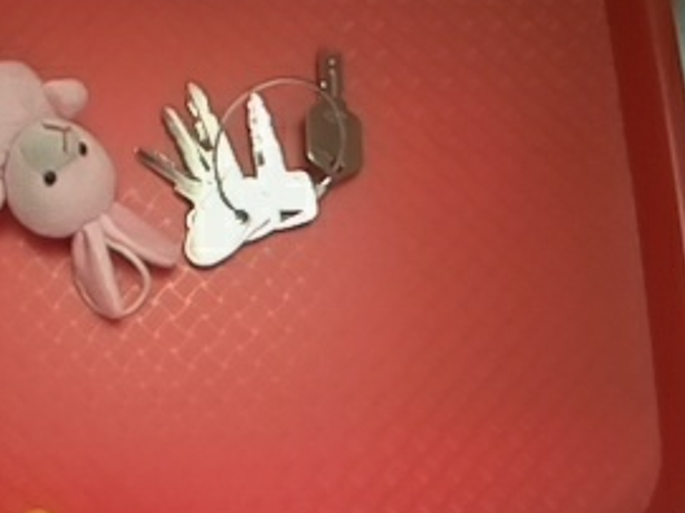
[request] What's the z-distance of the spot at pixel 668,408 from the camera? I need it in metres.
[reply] 0.322
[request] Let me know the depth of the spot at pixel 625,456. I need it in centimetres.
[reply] 31.8
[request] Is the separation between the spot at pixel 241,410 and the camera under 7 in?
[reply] no
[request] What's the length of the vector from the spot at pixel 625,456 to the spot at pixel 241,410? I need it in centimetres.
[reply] 14.0
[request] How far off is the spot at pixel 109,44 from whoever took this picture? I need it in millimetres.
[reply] 310
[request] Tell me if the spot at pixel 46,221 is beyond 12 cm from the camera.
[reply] yes
